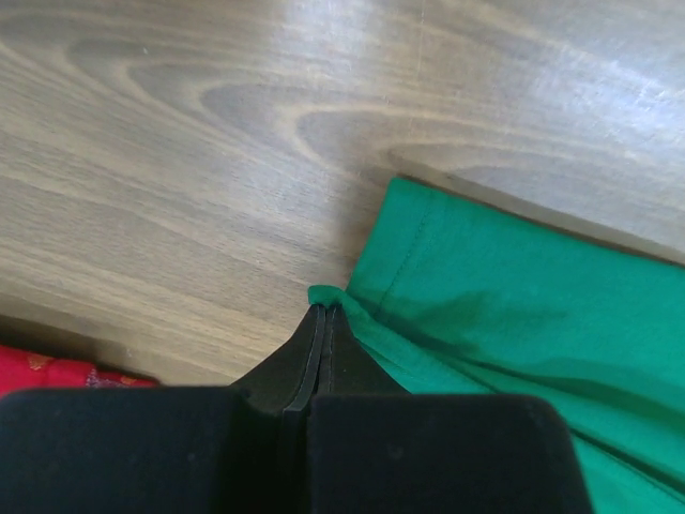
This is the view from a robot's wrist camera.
**Question:** What depth does the camera see the surface at (3, 228) at?
A. 343 mm
B. 620 mm
C. 1121 mm
D. 190 mm
**Answer:** D

**Question:** What depth does the camera see the surface at (221, 197) at?
A. 168 mm
B. 58 mm
C. 82 mm
D. 118 mm
**Answer:** A

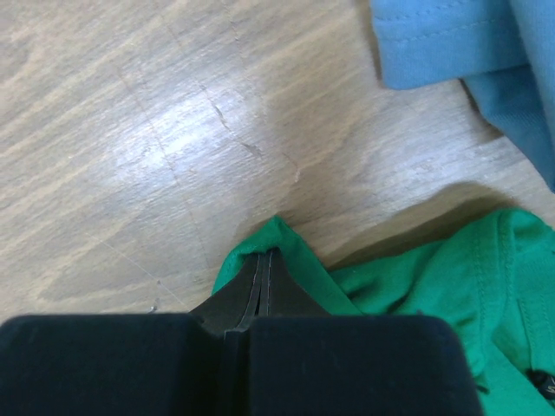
**Question:** What depth does the camera see the surface at (527, 19) at?
A. 78 mm
B. 9 mm
C. 18 mm
D. 38 mm
**Answer:** A

**Question:** What depth does the camera see the surface at (540, 166) at?
A. 174 mm
B. 100 mm
C. 302 mm
D. 524 mm
**Answer:** B

